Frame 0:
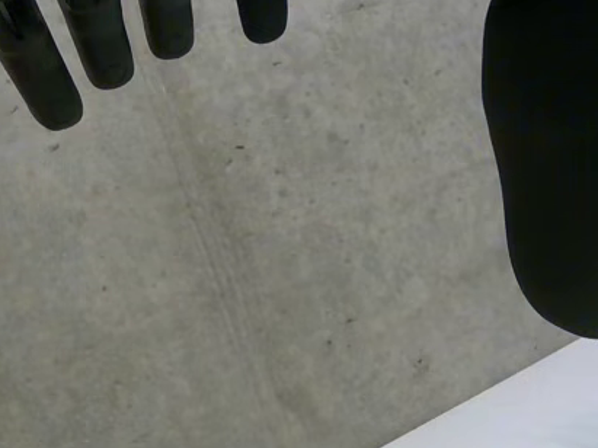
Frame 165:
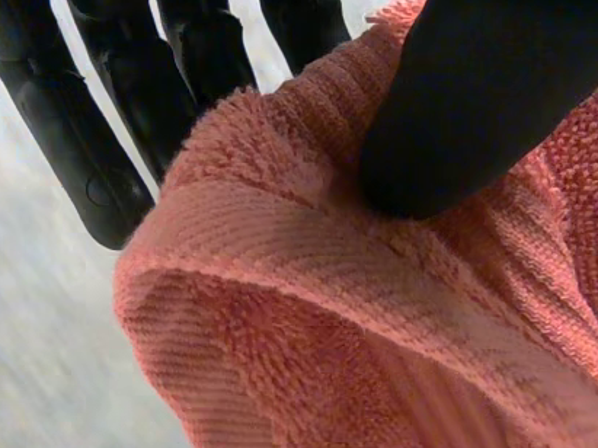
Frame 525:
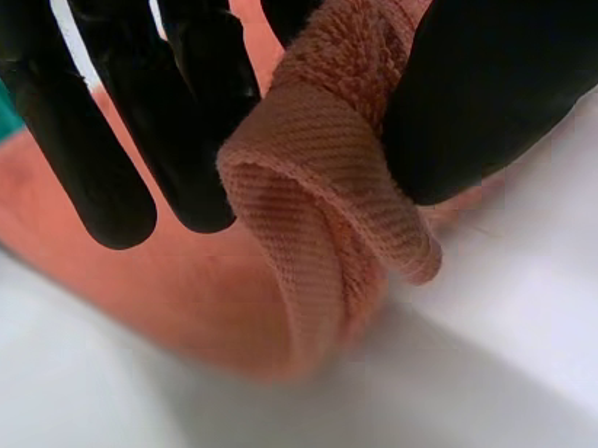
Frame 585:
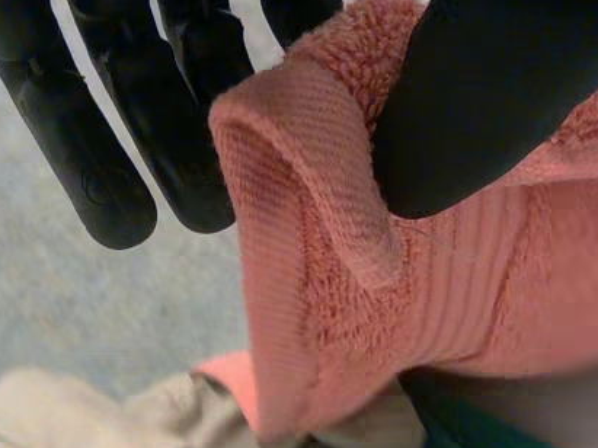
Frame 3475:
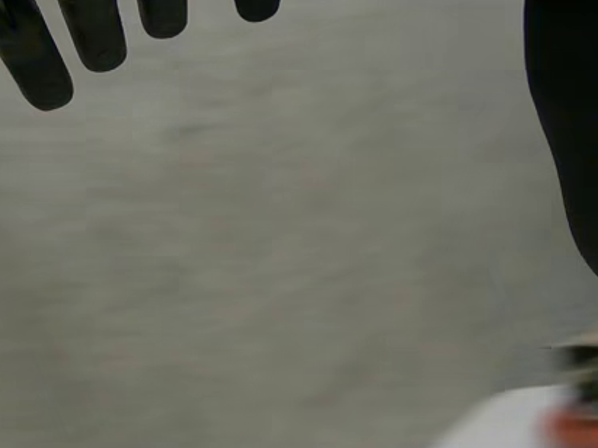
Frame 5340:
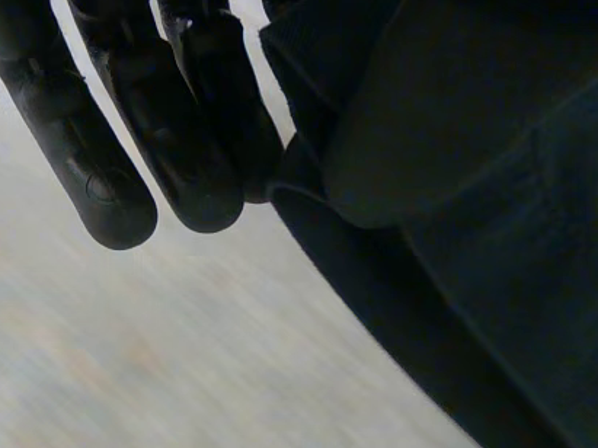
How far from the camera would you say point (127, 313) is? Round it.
About 59 centimetres.

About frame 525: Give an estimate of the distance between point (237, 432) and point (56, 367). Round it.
My estimate is 9 centimetres.

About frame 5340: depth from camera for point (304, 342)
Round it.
About 58 centimetres.

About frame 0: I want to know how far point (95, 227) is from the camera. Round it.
That's 65 centimetres.

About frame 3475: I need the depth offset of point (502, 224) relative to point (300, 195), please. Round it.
It's 24 centimetres deeper.

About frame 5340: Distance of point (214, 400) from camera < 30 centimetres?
no

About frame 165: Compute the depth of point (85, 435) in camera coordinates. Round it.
Its depth is about 64 centimetres.

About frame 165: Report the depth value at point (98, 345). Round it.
65 centimetres.

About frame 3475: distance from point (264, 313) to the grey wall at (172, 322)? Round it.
About 13 centimetres apart.

